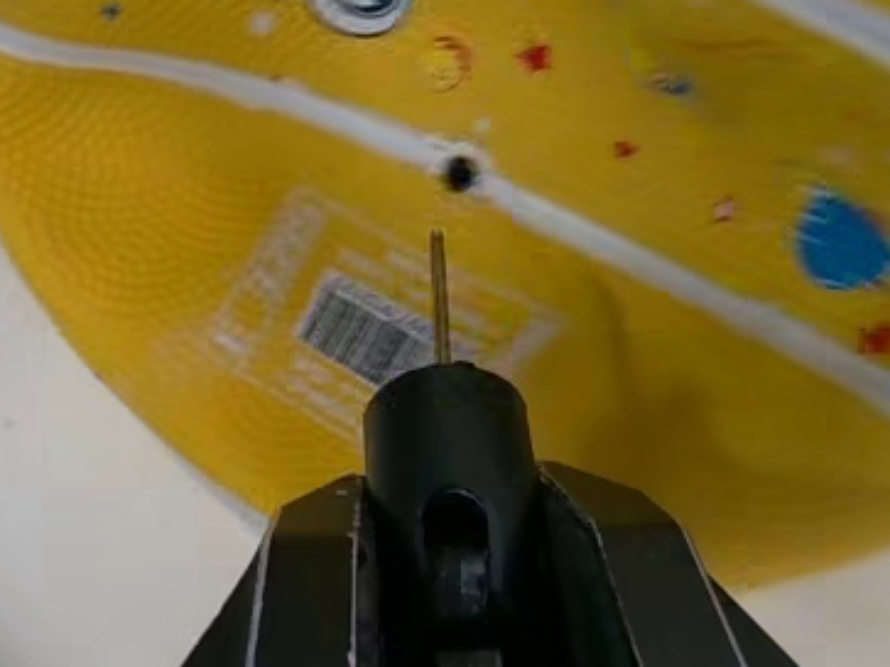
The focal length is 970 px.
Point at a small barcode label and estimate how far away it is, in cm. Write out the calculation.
Position in the image: (351, 324)
Opposite edges: (349, 369), (387, 300)
Size in pixels = √((387 - 349)² + (369 - 300)²) = 79 px
Real size ≈ 1.2 cm
Depth = focal length · real size / size in pixels = 970 · 1.2 / 79 = 14.7 cm
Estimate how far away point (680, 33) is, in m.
0.109
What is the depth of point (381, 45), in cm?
13.5
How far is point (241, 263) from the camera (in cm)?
15.2
